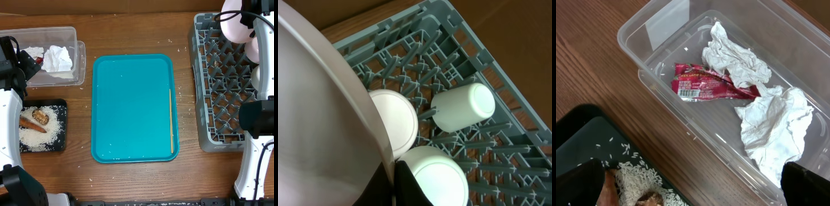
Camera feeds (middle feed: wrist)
Do you know how wide the cup near [466, 105] is? (in cm) Roughly is fine.
6 centimeters
Please tell me the depth of the cup near [466, 105] as seen from the camera. (in cm) Roughly is fine.
28 centimeters
What's your best estimate of how long the cup near [466, 105] is? (in cm) Roughly is fine.
10 centimeters
